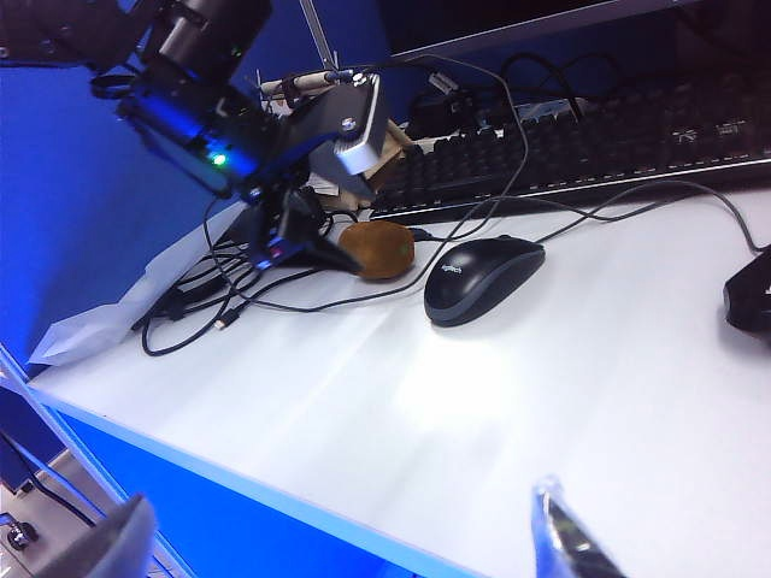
How far must you still advance to be level with the mouse?
(a) 18.8 inches
(b) 11.2 inches
Answer:
b
Q: lateral offset of the mouse from the end effector's fingertips.
(a) right: 2.6 inches
(b) left: 2.6 inches
Answer:
a
